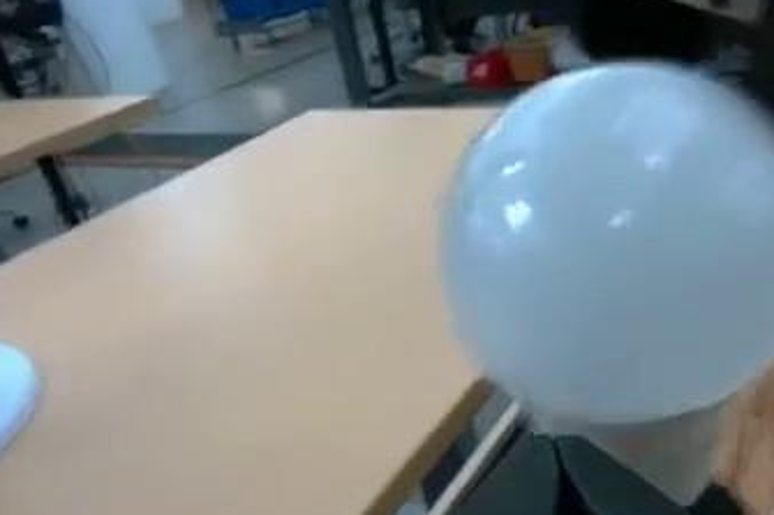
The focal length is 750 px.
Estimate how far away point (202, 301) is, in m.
0.765
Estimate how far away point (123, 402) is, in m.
0.621
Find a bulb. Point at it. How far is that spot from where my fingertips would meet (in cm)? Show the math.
Where the fingertips would meet: at (554, 467), depth ≈ 11.0 cm
Bulb: at (629, 213), depth ≈ 12.5 cm
Forward = object depth − fingertip depth = 12.5 − 11.0 = 1.5 cm
Right of the fingertips ≈ 1.4 cm
Down from the fingertips ≈ -4.0 cm
Distance = √(forward² + right² + down²) = √(1.5² + 1.4² + (-4.0)²) = 4.5 cm
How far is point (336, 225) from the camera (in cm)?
88.3
